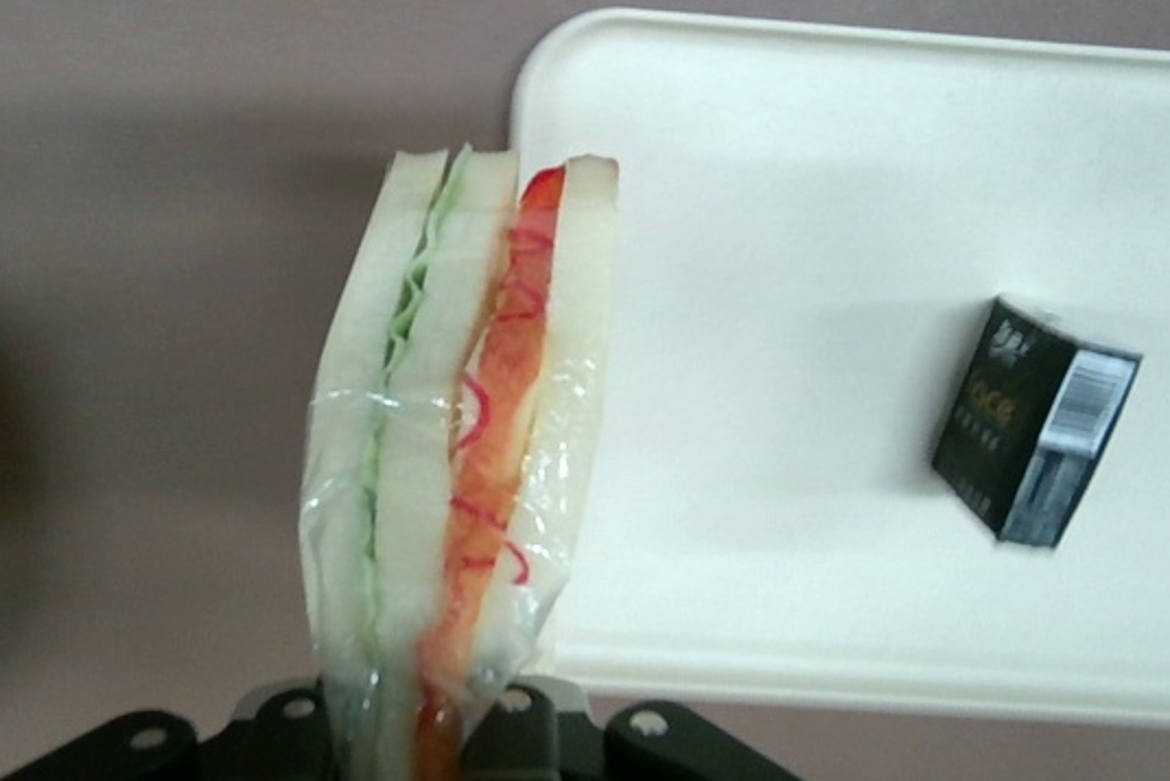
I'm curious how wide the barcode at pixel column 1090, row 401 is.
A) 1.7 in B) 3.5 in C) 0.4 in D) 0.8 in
D
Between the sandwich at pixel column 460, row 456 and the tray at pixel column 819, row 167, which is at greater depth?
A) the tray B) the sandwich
A
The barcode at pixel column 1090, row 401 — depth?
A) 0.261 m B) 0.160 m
A
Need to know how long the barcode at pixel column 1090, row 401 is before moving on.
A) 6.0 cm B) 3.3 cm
B
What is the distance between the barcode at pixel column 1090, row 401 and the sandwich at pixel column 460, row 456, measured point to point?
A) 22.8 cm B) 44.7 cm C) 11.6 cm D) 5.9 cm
A
